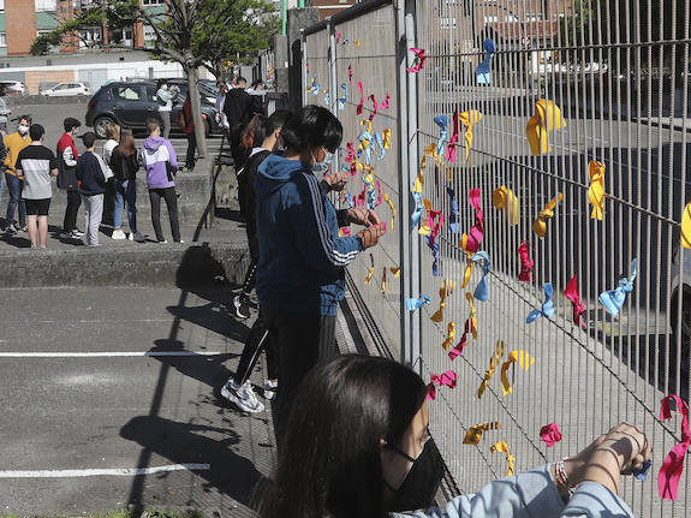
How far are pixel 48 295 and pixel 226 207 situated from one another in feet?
10.9

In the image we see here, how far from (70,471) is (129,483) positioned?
0.40 metres

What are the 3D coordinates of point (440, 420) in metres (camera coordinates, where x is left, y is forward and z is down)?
(-0.38, 4.82, 0.66)

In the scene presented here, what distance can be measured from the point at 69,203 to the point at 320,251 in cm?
977

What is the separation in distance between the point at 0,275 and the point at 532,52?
883 cm

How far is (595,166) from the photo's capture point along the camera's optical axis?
9.06 feet

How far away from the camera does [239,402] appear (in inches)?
289

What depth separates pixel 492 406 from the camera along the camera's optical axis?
13.2 ft

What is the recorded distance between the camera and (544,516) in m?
2.24

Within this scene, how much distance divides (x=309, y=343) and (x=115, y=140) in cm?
883

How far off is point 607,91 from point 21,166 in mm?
10961

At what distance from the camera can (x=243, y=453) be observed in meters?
6.54

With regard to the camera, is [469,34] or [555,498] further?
[469,34]

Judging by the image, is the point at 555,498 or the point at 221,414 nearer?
the point at 555,498

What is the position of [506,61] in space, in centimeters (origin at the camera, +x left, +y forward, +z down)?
(-47, 346, -59)

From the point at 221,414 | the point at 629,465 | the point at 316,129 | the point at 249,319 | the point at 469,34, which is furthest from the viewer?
the point at 249,319

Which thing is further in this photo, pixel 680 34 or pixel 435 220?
pixel 435 220

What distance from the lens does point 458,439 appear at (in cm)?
465

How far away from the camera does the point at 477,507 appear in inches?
88.9

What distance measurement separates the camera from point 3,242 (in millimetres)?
14136

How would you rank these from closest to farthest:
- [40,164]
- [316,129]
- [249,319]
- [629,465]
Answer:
[629,465] → [316,129] → [249,319] → [40,164]

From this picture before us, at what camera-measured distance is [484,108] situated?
369 cm

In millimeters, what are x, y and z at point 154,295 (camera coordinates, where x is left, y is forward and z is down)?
(1847, 10865, 353)
